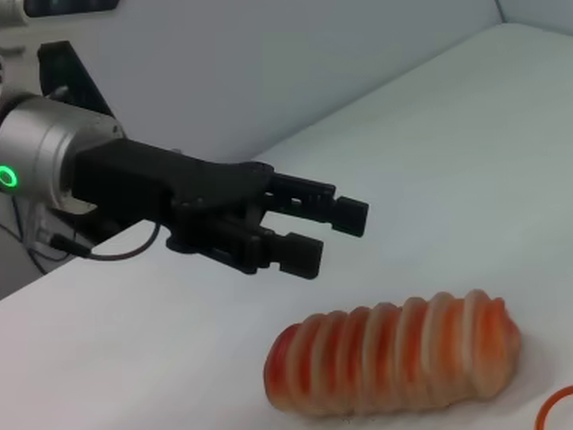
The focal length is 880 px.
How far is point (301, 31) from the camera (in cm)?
94.8
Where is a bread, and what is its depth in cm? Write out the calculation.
Position in the image: (391, 350)
Edges: (264, 379), (519, 339)
Size in pixels = √((519 − 264)² + (379 − 339)²) = 258 px
Real size ≈ 15.4 cm
Depth = focal length × real size / size in pixels = 880 × 15.4 / 258 = 52.5 cm
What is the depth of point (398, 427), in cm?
50.6
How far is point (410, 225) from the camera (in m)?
0.702
